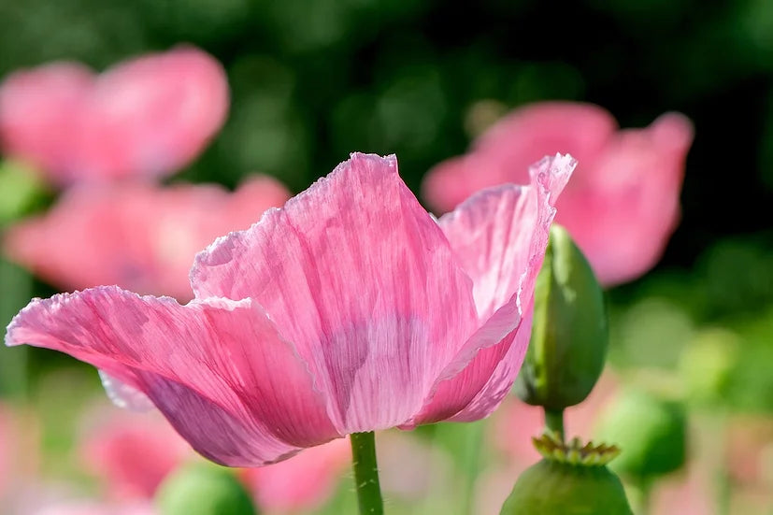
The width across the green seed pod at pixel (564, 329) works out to 1.3 cm.
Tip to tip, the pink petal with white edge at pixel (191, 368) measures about 5.2 cm.
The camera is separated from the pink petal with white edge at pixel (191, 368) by 31.3 cm.
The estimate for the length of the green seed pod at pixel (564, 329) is 3.0 cm.
